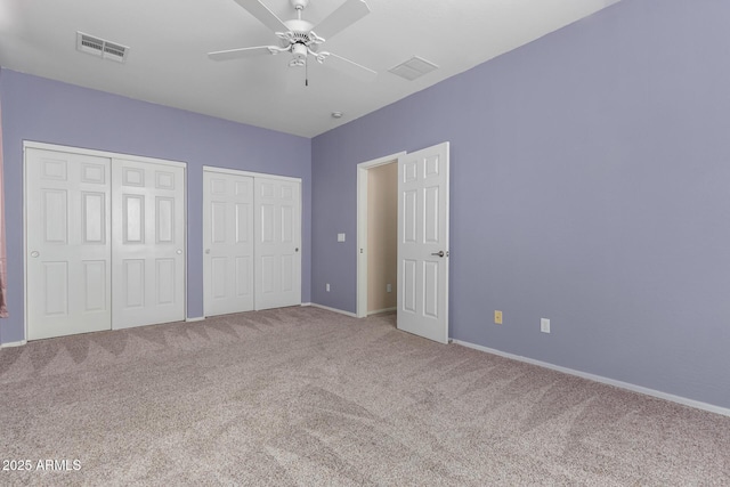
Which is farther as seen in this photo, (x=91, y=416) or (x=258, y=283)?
(x=258, y=283)

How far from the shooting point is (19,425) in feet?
6.40

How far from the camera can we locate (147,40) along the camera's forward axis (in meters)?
2.89

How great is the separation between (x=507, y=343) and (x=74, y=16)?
171 inches

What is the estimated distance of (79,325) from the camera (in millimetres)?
3848

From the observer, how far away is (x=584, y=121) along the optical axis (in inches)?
105

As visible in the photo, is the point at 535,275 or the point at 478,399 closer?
the point at 478,399

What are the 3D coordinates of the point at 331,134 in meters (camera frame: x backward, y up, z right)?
(-5.25, 1.65, -0.51)

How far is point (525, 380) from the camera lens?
2604 millimetres

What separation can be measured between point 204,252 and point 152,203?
86cm

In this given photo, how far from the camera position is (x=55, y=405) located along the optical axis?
2.20m

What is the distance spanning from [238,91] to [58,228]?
2.42 m

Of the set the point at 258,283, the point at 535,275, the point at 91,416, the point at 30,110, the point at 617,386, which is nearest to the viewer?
the point at 91,416

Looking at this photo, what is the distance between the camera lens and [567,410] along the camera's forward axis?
2154 mm

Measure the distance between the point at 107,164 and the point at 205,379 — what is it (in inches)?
115

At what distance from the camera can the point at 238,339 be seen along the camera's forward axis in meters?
3.72

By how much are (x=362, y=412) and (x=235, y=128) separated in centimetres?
426

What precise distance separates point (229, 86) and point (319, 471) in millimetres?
3697

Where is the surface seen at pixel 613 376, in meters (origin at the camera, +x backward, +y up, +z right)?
(-2.51, -0.96, 1.79)

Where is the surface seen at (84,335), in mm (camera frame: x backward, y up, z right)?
(-3787, -1004, -3043)

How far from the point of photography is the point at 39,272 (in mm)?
3621

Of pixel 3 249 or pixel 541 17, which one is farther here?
pixel 3 249

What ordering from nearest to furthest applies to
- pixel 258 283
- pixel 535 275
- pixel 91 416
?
pixel 91 416 < pixel 535 275 < pixel 258 283
